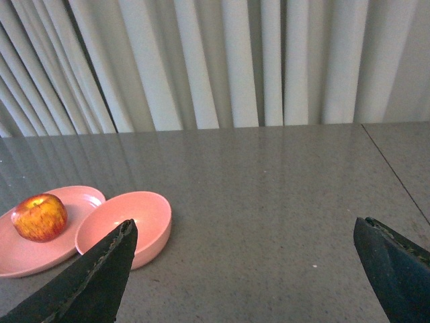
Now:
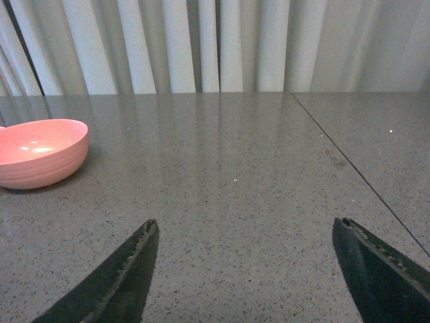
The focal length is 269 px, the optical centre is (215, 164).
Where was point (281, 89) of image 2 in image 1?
[350, 120]
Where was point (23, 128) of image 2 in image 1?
[113, 203]
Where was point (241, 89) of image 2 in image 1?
[306, 122]
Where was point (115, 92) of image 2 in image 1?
[180, 128]
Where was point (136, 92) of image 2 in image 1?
[199, 127]
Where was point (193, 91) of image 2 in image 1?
[255, 125]
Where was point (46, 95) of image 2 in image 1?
[119, 132]
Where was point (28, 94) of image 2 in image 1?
[104, 131]
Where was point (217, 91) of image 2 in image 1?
[280, 124]
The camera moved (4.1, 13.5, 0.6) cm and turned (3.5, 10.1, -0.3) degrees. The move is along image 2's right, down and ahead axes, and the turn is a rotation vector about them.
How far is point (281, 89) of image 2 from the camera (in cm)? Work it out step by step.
Same point in image 1: (350, 120)
Lens distortion: small
Without the rotation = (350, 120) rotated by (-3.5, -10.1, 0.3) degrees = (294, 140)
Disparity in y = 140 − 89 = 51 px
Pixels from centre = 140 − 164 = -24 px
Depth = (focal length × move down − pixels from centre × move ahead) ÷ disparity = (269 × 13.5 − (-24) × 0.6) ÷ 51 = (3631.5 − (-14.4)) ÷ 51 = 3645.9 ÷ 51 = 71.5 cm
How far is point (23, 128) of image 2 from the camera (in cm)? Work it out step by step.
Same point in image 1: (113, 203)
Lens distortion: small
Without the rotation = (113, 203) rotated by (-3.5, -10.1, 0.3) degrees = (52, 224)
Disparity in y = 224 − 128 = 96 px
Pixels from centre = 224 − 164 = 60 px
Depth = (focal length × move down − pixels from centre × move ahead) ÷ disparity = (269 × 13.5 − 60 × 0.6) ÷ 96 = (3631.5 − 36) ÷ 96 = 3595.5 ÷ 96 = 37.5 cm
